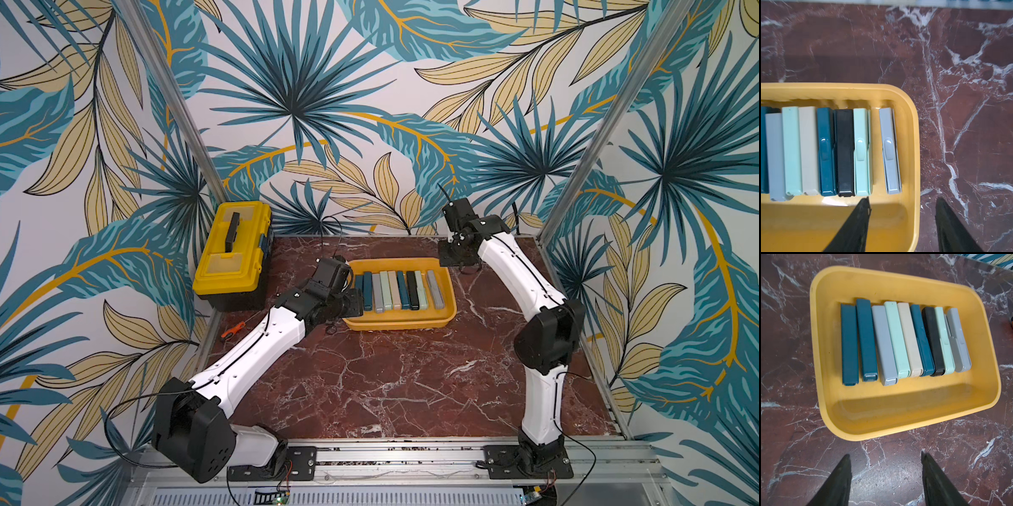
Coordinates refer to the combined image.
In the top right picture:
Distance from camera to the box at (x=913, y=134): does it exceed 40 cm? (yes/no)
no
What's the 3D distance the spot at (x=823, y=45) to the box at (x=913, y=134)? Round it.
approx. 24 cm
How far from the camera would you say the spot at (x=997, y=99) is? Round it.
approx. 26 cm
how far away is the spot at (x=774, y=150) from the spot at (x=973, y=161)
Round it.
approx. 36 cm
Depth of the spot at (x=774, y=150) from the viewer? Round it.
approx. 26 cm
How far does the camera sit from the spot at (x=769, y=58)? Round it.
approx. 30 cm
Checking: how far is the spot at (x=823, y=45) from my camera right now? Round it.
approx. 29 cm
